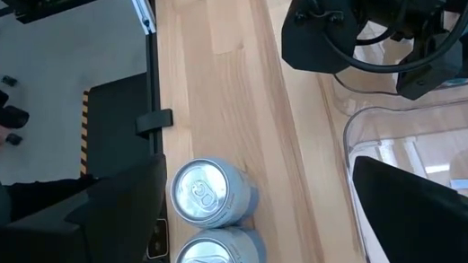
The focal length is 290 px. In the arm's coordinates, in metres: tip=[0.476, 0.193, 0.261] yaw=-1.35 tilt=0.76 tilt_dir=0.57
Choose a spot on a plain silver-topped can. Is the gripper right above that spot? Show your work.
Plain silver-topped can: pixel (215, 195)
Where the gripper would land: (309, 200)
Gap right in the picture ≈ -0.072 m
Gap up in the picture ≈ -0.001 m
Picture right, in the arm's axes = (cos(yaw), sin(yaw)) = (cos(-1.35), sin(-1.35)) = (0.219, -0.976)
Picture up, in the arm's axes = (-sin(yaw), cos(yaw)) = (0.976, 0.219)
Move = gap right · picture right + gap up · picture up = -0.072 · (0.219, -0.976) + (-0.001) · (0.976, 0.219) = (-0.017, 0.070) m
Target = tip + move = (0.476, 0.193) + (-0.017, 0.070) = (0.459, 0.263) m
Distance to move = √((-0.017)² + 0.070²) = 0.072 m
Lined up (within 0.02 m)? 0.072 ≥ 0.02, so no
